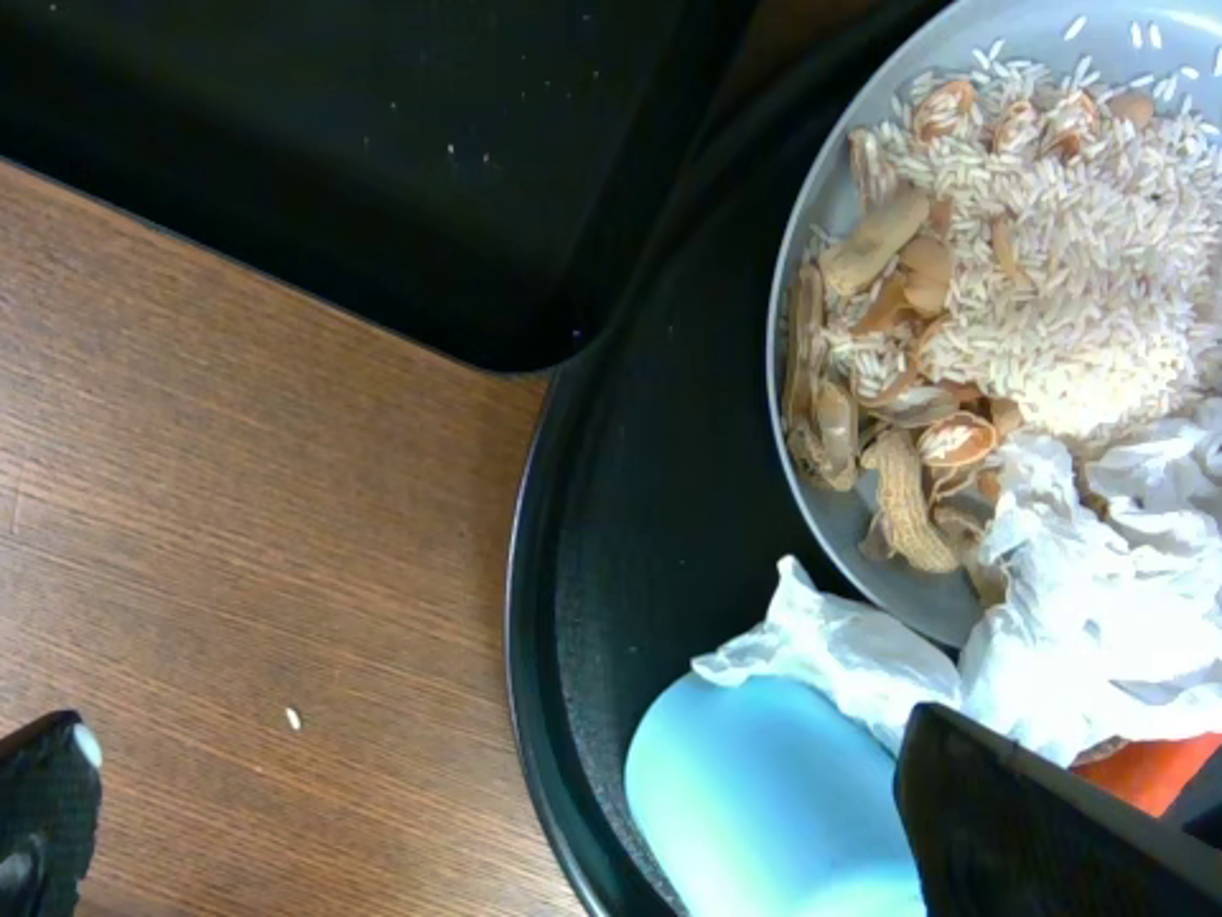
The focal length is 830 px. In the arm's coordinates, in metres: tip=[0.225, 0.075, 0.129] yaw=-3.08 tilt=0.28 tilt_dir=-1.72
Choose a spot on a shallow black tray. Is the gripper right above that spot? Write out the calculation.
Shallow black tray: pixel (418, 151)
Going straight down, the gripper lands at: (469, 487)
Offset right in the image ≈ -0.013 m
Offset up in the image ≈ 0.090 m
Image right, in the arm's axes = (cos(yaw), sin(yaw)) = (cos(-3.08), sin(-3.08)) = (-0.998, -0.062)
Image up, in the arm's axes = (-sin(yaw), cos(yaw)) = (0.062, -0.998)
Move = offset right · image right + offset up · image up = -0.013 · (-0.998, -0.062) + 0.090 · (0.062, -0.998) = (0.019, -0.089) m
New position = tip + move = (0.225, 0.075) + (0.019, -0.089) = (0.244, -0.014) m
Length of the move = √(0.019² + (-0.089)²) = 0.091 m
Lined up (within 0.02 m)? 0.091 ≥ 0.02, so no
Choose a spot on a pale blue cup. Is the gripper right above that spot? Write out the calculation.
Pale blue cup: pixel (759, 775)
Going straight down, the gripper lands at: (469, 487)
Offset right in the image ≈ 0.072 m
Offset up in the image ≈ -0.064 m
Image right, in the arm's axes = (cos(yaw), sin(yaw)) = (cos(-3.08), sin(-3.08)) = (-0.998, -0.062)
Image up, in the arm's axes = (-sin(yaw), cos(yaw)) = (0.062, -0.998)
Move = offset right · image right + offset up · image up = 0.072 · (-0.998, -0.062) + (-0.064) · (0.062, -0.998) = (-0.076, 0.059) m
New position = tip + move = (0.225, 0.075) + (-0.076, 0.059) = (0.149, 0.134) m
Length of the move = √((-0.076)² + 0.059²) = 0.096 m
Lined up (within 0.02 m)? 0.096 ≥ 0.02, so no
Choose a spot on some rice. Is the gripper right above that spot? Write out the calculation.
Rice: pixel (1103, 342)
Going straight down, the gripper lands at: (469, 487)
Offset right in the image ≈ 0.163 m
Offset up in the image ≈ 0.044 m
Image right, in the arm's axes = (cos(yaw), sin(yaw)) = (cos(-3.08), sin(-3.08)) = (-0.998, -0.062)
Image up, in the arm's axes = (-sin(yaw), cos(yaw)) = (0.062, -0.998)
Move = offset right · image right + offset up · image up = 0.163 · (-0.998, -0.062) + 0.044 · (0.062, -0.998) = (-0.160, -0.054) m
New position = tip + move = (0.225, 0.075) + (-0.160, -0.054) = (0.065, 0.021) m
Length of the move = √((-0.160)² + (-0.054)²) = 0.169 m
Lined up (within 0.02 m)? 0.169 ≥ 0.02, so no
